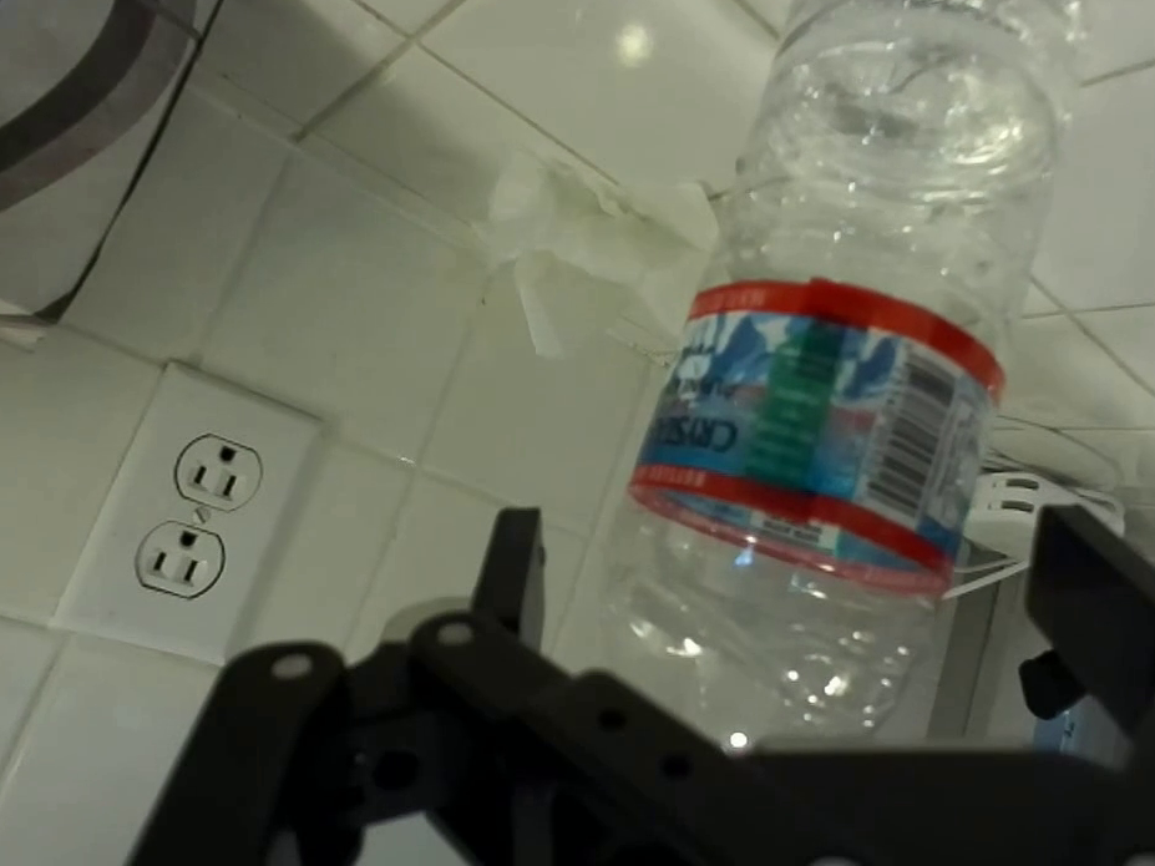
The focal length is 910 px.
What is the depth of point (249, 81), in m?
0.362
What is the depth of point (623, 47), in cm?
26.2
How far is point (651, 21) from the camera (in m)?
0.247
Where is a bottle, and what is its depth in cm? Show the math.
Location: (784, 531)
Opposite edges: (703, 289), (999, 389)
Size in pixels = √((999 − 703)² + (389 − 289)²) = 312 px
Actual size ≈ 5.6 cm
Distance = focal length × actual size ÷ size in pixels = 910 × 5.6 ÷ 312 = 16.3 cm
